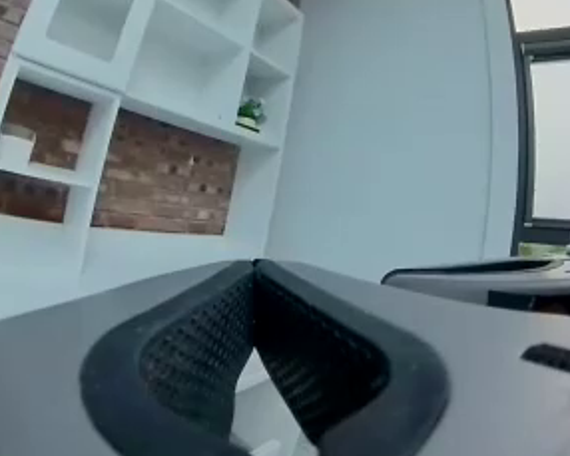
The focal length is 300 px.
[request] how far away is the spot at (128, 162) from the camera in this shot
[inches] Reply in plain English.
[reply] Looking through the camera, the spot at (128, 162) is about 41.2 inches away.
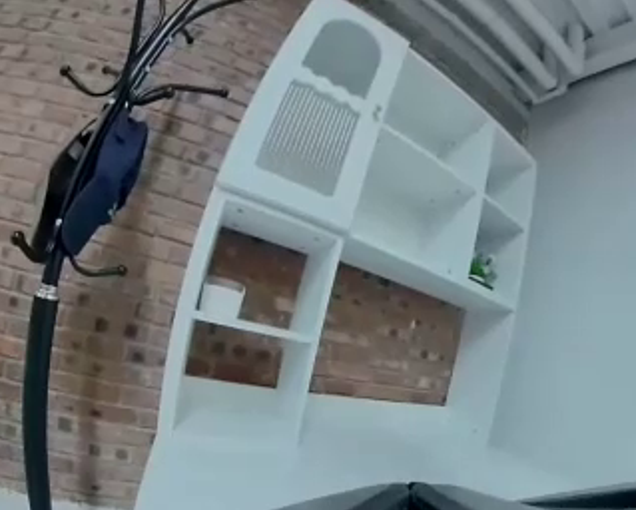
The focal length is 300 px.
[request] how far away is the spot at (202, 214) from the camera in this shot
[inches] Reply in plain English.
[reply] Looking through the camera, the spot at (202, 214) is about 37.2 inches away.
